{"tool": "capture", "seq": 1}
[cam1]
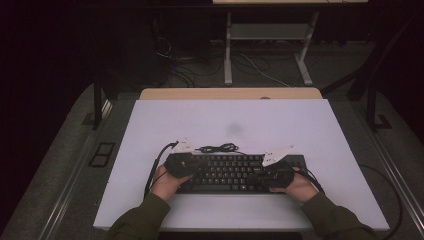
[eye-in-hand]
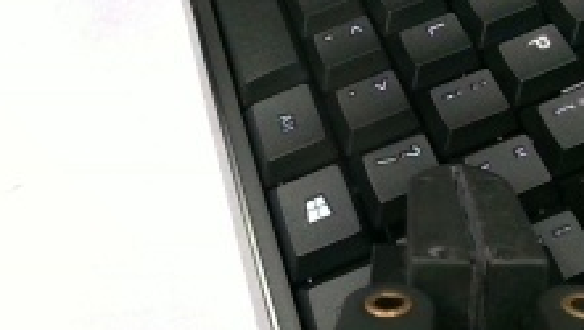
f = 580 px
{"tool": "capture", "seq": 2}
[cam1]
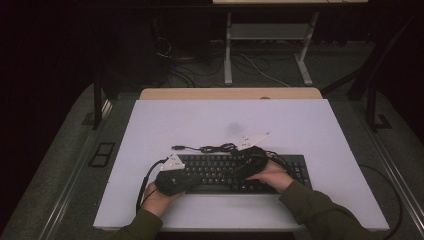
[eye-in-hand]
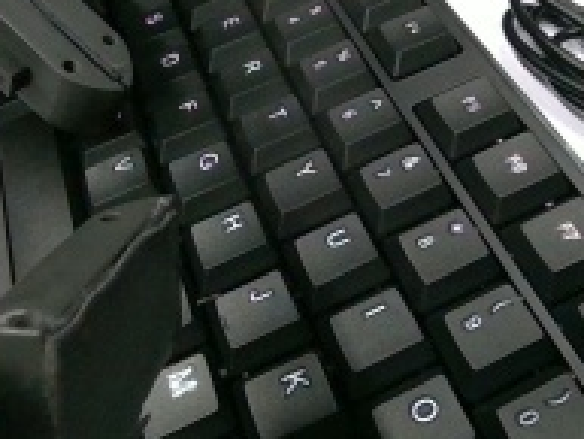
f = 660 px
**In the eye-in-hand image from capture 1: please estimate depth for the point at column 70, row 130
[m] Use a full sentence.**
Relative to the camera, the point at column 70, row 130 sits at a depth of 0.174 m.

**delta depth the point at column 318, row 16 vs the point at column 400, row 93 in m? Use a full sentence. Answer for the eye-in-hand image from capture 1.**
The additional distance from the camera to the point at column 318, row 16, beyond the point at column 400, row 93, is 0.020 m.

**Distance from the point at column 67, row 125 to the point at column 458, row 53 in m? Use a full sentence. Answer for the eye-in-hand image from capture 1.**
The 3D distance between the point at column 458, row 53 and the point at column 67, row 125 comes to 0.112 m.

